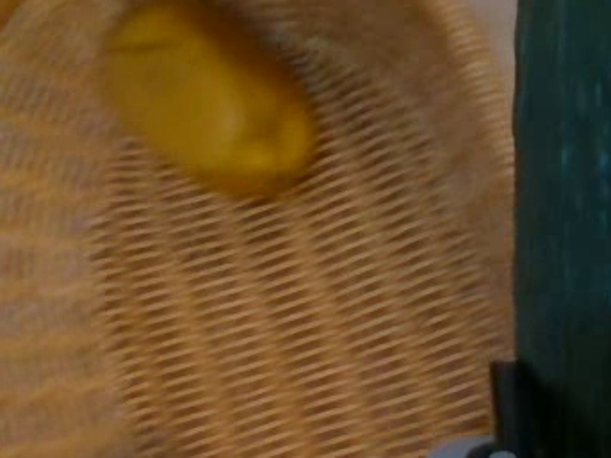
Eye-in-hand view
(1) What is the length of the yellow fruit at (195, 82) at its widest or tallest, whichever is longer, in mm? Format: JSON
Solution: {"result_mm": 87}
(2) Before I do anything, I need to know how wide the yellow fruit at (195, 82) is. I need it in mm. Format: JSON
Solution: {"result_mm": 56}
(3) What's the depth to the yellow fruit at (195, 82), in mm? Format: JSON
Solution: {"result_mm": 390}
